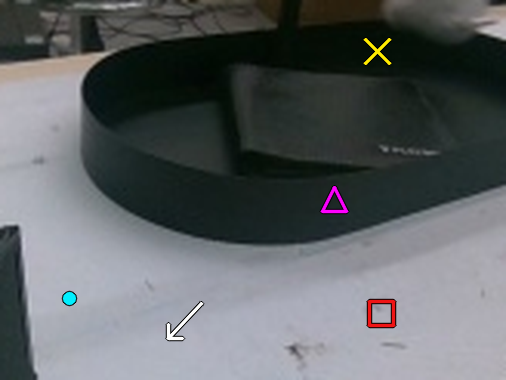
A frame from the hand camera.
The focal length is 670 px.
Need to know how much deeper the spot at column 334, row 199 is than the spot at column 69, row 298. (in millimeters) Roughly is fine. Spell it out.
Forty-five millimetres
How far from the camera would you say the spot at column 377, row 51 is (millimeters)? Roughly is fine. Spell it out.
Four hundred forty-seven millimetres
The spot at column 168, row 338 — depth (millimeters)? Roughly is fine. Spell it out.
Two hundred fifteen millimetres
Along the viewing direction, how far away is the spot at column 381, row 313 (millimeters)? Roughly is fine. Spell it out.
Two hundred forty-two millimetres
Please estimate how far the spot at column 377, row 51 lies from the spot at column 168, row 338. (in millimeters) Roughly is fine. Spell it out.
Two hundred ninety millimetres
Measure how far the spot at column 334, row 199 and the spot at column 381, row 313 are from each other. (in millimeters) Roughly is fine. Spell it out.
Fifty-two millimetres
